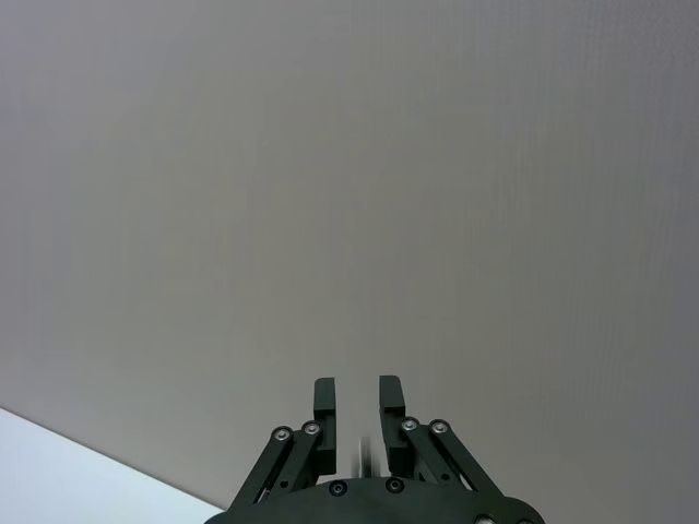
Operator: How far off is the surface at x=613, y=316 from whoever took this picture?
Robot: I'd say 0.191 metres.
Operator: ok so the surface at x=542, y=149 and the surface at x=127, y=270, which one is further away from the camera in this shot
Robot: The surface at x=127, y=270 is further.
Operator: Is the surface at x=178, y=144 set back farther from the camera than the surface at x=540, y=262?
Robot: yes
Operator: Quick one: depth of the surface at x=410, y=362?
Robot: Roughly 0.247 metres from the viewpoint.
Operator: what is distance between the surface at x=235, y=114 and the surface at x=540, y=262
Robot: That's roughly 0.195 metres.
